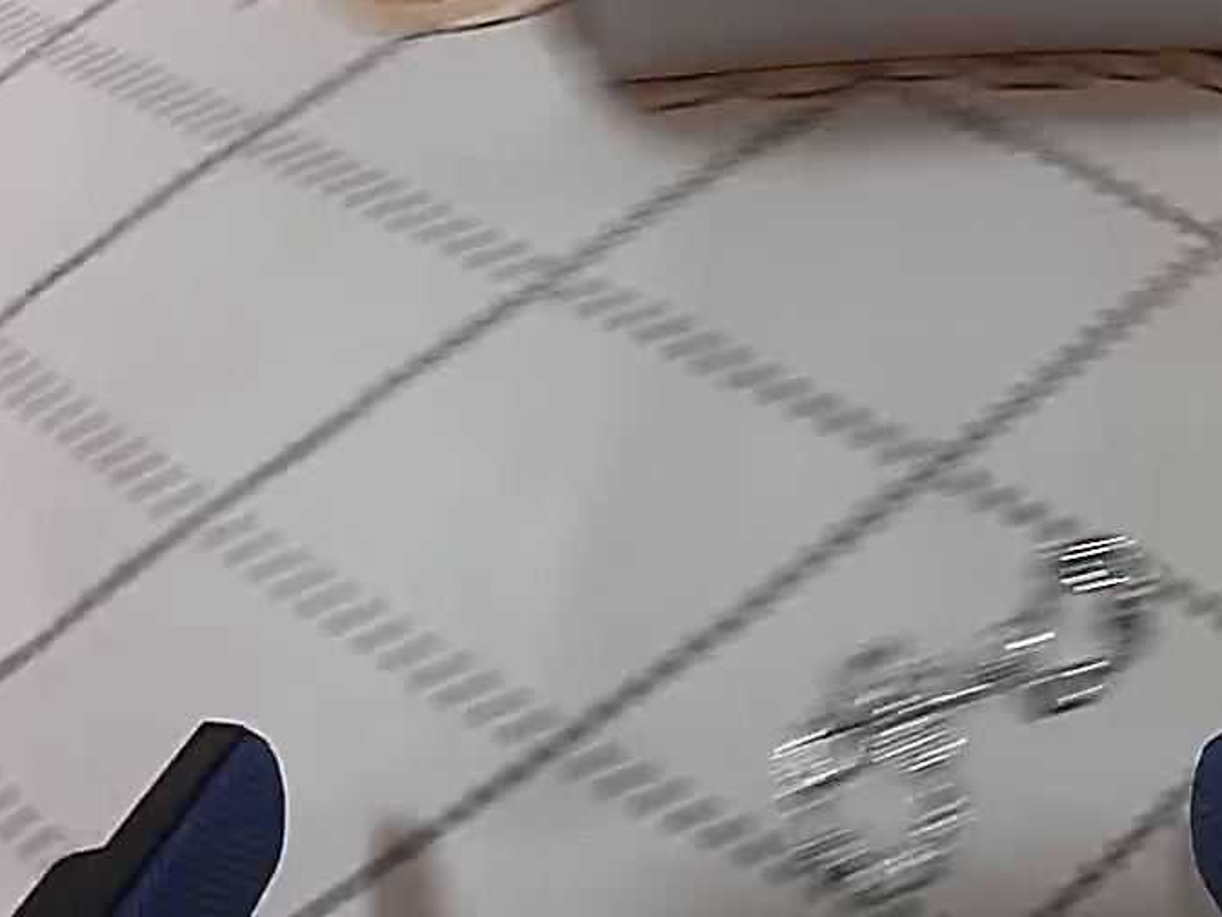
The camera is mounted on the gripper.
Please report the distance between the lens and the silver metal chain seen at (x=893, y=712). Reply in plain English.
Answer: Estimated at 141 mm.
